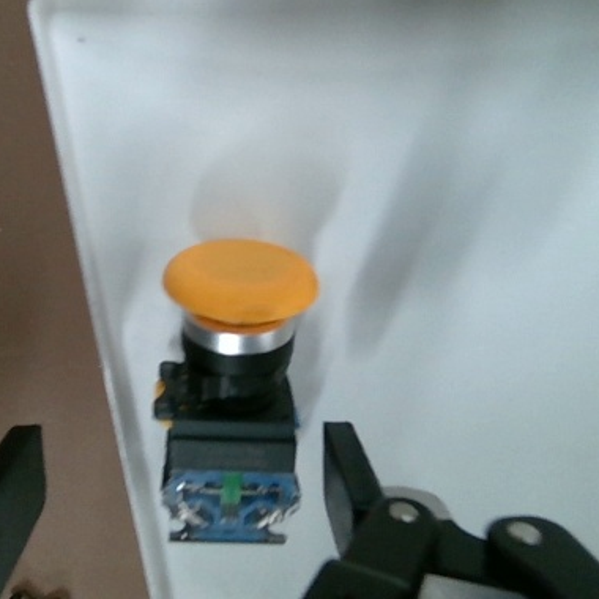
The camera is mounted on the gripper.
- Tool tip moves 3 cm along its heading. Still short of the drawer seen at (502,158) afterwards?
- no
- Check the distance from my fingertips to the orange cap seen at (240,282).
- 4.9 cm
- left or right to line up w/ the drawer seen at (502,158)?
- right
